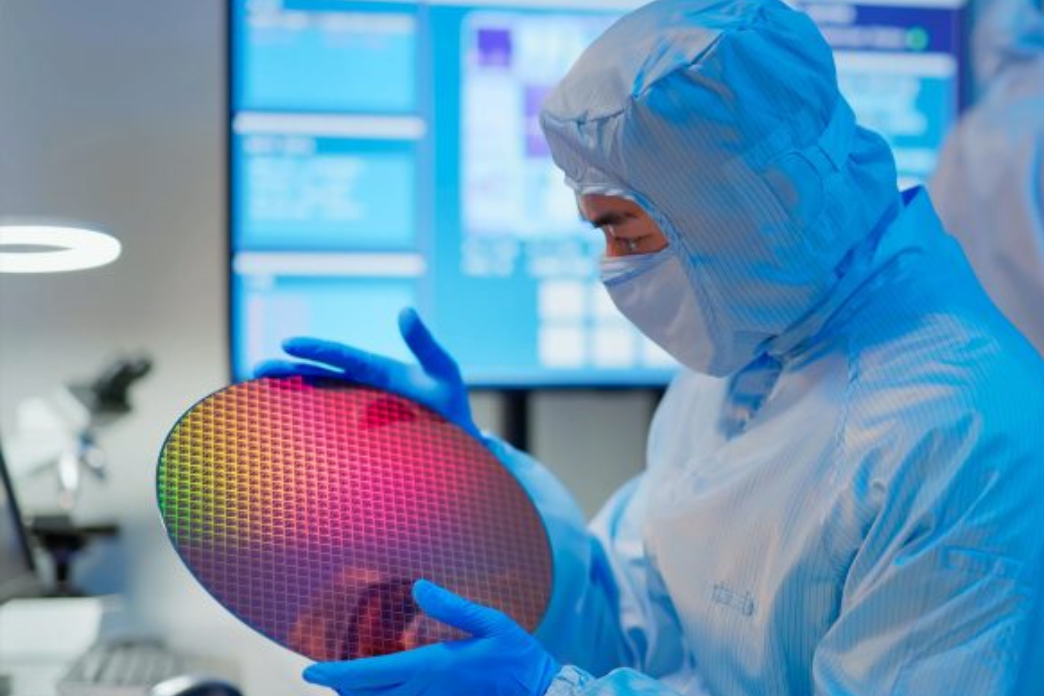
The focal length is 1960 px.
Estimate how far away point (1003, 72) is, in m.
2.166
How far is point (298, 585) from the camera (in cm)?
132.1
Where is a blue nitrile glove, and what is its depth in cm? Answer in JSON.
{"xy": [386, 370], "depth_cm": 147.0}
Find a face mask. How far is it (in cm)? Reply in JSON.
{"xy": [669, 311], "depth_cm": 143.5}
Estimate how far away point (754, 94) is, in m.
1.329
